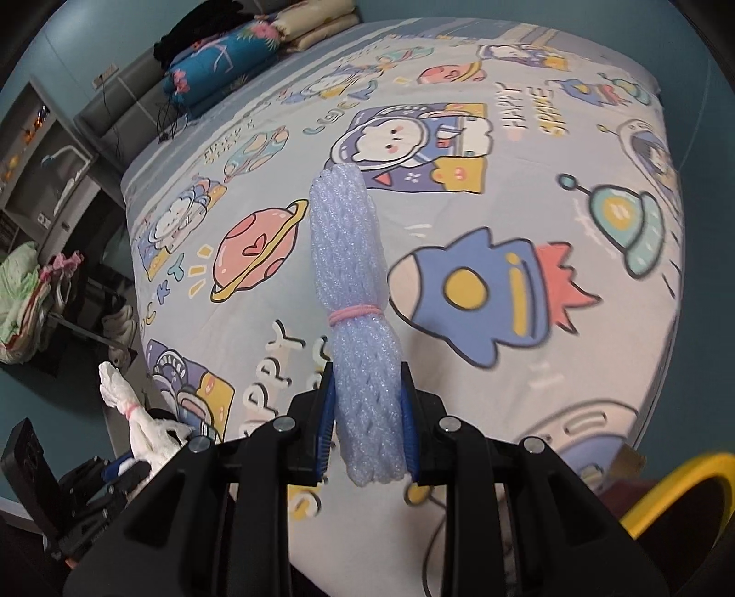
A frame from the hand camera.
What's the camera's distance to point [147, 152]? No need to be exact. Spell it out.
One hundred eleven centimetres
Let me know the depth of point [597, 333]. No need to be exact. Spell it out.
Nineteen centimetres
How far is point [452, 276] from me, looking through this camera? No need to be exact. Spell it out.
Twenty-seven centimetres
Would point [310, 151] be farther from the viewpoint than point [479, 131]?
Yes
